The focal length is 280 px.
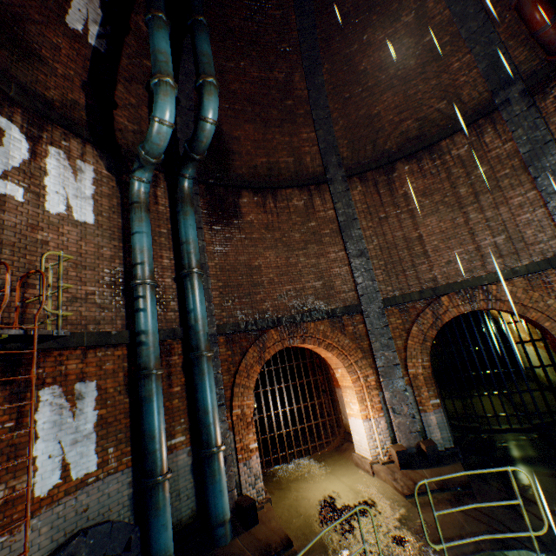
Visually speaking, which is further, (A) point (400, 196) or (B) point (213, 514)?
(A) point (400, 196)

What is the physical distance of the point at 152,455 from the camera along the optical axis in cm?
543

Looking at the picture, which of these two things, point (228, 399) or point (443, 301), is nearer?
point (228, 399)

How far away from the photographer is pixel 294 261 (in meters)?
9.61

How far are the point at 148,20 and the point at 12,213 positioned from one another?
543 centimetres

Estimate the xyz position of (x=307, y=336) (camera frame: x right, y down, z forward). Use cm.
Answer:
(96, 188, 892)

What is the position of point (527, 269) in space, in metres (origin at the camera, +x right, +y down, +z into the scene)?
(6.88, -0.23, 7.65)

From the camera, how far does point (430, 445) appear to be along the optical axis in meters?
7.58

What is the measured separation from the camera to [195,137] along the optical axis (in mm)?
7129

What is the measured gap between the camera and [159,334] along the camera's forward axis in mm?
6730

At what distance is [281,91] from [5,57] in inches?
317

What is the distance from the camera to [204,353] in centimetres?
676

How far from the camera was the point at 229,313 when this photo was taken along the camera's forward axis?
27.1 feet

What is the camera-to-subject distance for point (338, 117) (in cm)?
1076

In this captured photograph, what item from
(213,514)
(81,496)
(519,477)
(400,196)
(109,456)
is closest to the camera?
(81,496)

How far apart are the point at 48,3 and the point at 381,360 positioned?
1250cm

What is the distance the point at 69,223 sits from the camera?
233 inches

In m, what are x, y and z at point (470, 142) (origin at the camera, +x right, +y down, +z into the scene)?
(6.14, -4.31, 8.87)

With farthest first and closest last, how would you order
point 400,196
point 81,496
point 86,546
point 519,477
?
1. point 400,196
2. point 519,477
3. point 81,496
4. point 86,546

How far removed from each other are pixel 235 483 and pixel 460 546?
15.2 feet

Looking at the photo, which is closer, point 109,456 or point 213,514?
point 109,456

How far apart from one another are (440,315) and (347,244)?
370cm

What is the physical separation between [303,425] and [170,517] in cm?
625
